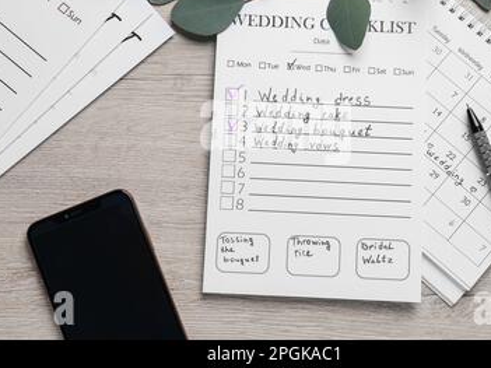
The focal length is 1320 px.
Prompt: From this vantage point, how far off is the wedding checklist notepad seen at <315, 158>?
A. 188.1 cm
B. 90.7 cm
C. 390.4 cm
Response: B.

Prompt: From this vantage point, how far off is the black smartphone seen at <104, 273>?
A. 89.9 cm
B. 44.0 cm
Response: A.

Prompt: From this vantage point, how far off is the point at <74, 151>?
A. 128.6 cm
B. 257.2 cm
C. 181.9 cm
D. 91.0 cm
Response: D.

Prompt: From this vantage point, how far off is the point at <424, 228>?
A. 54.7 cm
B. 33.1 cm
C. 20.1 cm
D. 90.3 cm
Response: D.

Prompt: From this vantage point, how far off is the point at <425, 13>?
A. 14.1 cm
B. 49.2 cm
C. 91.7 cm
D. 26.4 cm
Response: C.

